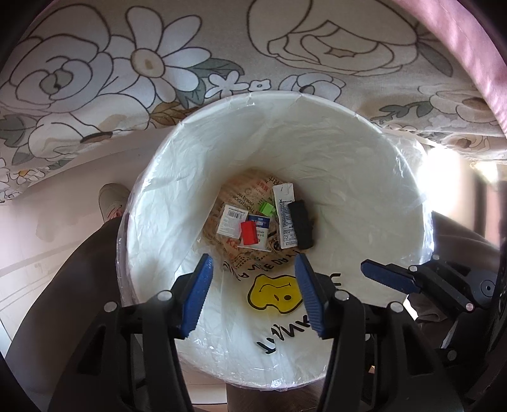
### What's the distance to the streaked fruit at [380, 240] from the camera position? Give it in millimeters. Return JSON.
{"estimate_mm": null}

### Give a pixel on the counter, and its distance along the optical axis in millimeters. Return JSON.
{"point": null, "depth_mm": null}

### Locate the floral cloth with one point. Return JSON.
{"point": [158, 63]}

### Can the camera see the white bin right now? Return JSON.
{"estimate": true}

### distance from camera to the red block? Give it in millimeters. Return JSON.
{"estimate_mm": 336}

